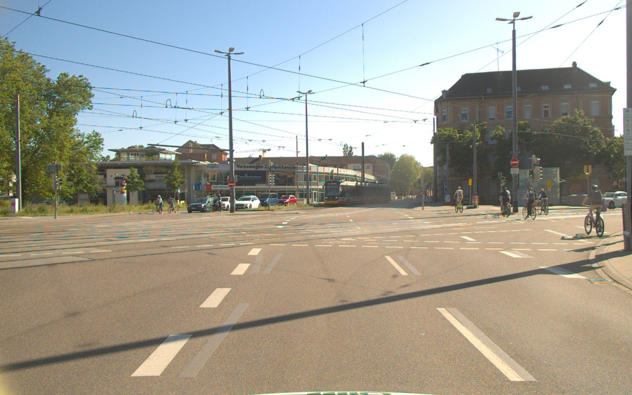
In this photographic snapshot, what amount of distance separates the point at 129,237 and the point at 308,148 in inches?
1966

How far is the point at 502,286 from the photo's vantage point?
950cm

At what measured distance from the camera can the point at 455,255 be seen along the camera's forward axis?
13.9 metres

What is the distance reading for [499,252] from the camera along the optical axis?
14.5 meters

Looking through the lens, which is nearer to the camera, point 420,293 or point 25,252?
point 420,293

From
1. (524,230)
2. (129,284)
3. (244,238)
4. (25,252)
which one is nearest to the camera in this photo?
(129,284)

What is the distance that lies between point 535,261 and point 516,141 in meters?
65.1

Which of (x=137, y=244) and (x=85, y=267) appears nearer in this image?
(x=85, y=267)

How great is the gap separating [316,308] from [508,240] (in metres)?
12.1

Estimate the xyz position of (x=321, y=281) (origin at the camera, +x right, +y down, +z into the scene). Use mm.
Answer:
(-1, 1531, 9761)

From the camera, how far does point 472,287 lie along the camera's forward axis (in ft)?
30.8

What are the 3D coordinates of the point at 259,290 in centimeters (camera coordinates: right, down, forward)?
(-104, 154, 890)

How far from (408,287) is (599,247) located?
963 centimetres

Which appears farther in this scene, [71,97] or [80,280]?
[71,97]

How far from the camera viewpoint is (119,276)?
10270 millimetres

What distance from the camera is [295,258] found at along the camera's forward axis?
43.2ft

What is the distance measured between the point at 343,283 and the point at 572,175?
69544 millimetres

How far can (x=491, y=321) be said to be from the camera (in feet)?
22.7

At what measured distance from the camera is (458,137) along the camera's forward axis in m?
72.6

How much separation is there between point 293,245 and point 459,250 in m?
4.79

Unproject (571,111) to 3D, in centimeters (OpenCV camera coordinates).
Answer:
(3709, -1173, 7864)

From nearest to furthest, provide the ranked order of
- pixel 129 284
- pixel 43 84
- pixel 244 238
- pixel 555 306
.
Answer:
1. pixel 555 306
2. pixel 129 284
3. pixel 244 238
4. pixel 43 84

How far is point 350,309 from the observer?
24.7 feet
